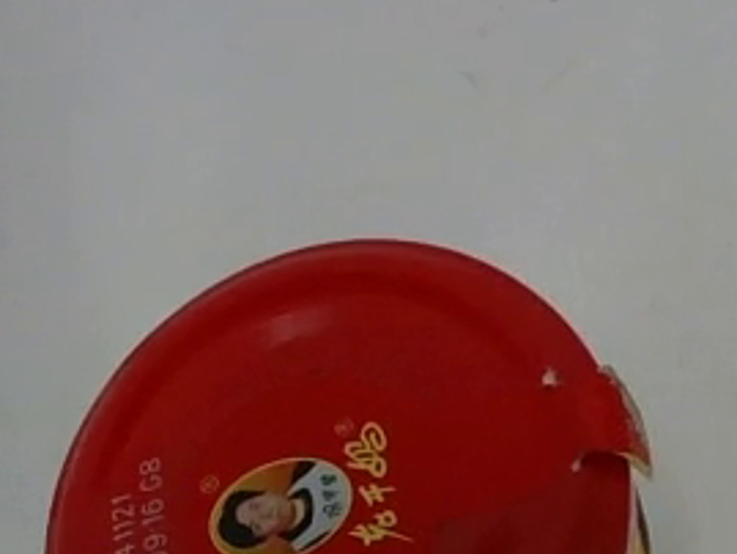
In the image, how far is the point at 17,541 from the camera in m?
0.283

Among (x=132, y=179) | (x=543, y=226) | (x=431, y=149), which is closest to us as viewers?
(x=543, y=226)

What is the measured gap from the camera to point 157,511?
118 mm

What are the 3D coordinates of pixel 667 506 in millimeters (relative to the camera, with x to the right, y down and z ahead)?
(67, 51, 236)

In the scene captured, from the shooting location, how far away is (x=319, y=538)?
0.110m

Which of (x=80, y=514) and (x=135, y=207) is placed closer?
(x=80, y=514)

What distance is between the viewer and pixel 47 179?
35.2 cm

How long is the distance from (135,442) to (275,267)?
26mm

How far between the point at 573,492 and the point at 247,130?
0.247m

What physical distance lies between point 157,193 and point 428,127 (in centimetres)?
8.3

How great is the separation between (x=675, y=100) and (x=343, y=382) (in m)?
0.206

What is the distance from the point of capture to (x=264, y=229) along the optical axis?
0.315m

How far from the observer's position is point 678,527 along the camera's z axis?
0.232m

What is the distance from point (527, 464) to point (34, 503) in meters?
0.212

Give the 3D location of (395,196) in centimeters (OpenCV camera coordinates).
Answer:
(0.8, -2.2, 30.8)

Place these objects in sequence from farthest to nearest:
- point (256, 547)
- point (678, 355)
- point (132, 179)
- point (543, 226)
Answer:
point (132, 179), point (543, 226), point (678, 355), point (256, 547)

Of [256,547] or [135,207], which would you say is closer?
[256,547]

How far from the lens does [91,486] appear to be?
123 mm

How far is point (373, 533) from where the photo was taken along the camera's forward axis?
0.356 ft

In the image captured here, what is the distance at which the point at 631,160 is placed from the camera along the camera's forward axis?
11.44 inches

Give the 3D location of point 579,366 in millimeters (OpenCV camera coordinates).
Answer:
(23, 10, 115)

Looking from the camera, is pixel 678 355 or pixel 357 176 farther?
pixel 357 176

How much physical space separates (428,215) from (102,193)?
104 mm
